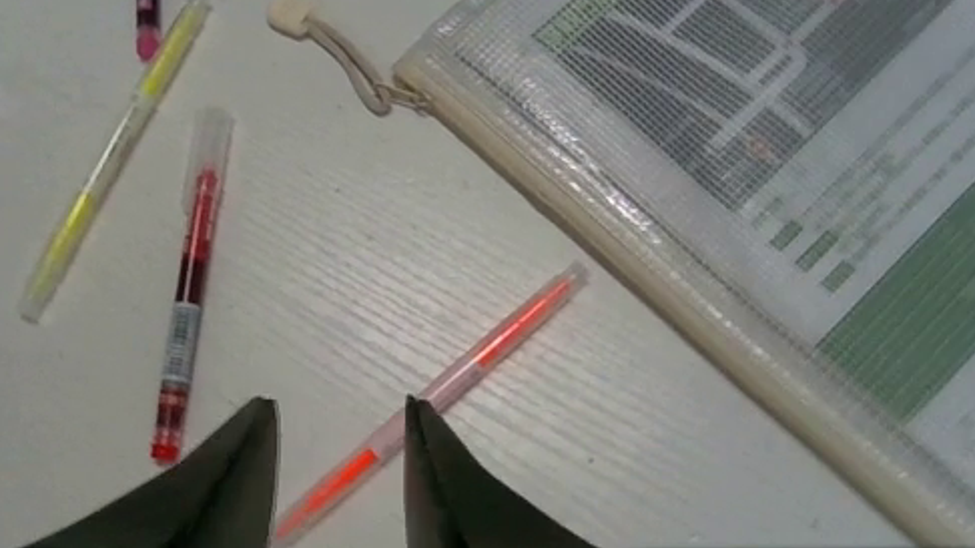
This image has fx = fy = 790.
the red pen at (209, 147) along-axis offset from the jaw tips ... 6.7 inches
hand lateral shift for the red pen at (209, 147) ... 2.4 inches to the left
